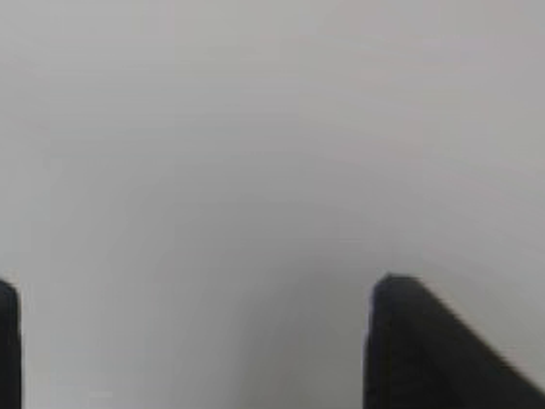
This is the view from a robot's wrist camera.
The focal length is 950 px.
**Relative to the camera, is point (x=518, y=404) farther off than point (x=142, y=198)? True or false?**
false

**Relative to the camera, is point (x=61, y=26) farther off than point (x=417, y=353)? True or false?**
true

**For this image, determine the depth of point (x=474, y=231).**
0.345 metres

